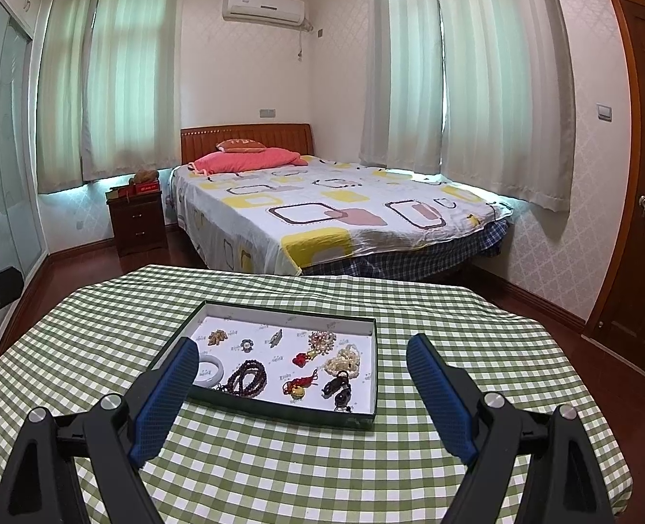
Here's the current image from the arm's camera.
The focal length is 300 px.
### is point (195, 79) further away than 400 cm from cam
A) No B) Yes
A

### Assess if point (360, 450) is at a larger distance from the camera than point (352, 141).
A) No B) Yes
A

### Where along the depth axis is the jewelry tray at (360, 416), counting from the camera?
A) 7.0 cm B) 15.0 cm C) 32.1 cm
C

### Is it the case that point (459, 121) is closer to the camera than point (127, 154)?
A) No B) Yes
B

### Along the viewing direction, how far away is point (125, 362)?
A) 40.2 cm B) 20.4 cm
A

### Can you tell how far point (84, 402) is from the camera?
A) 14.3 cm B) 30.3 cm
B

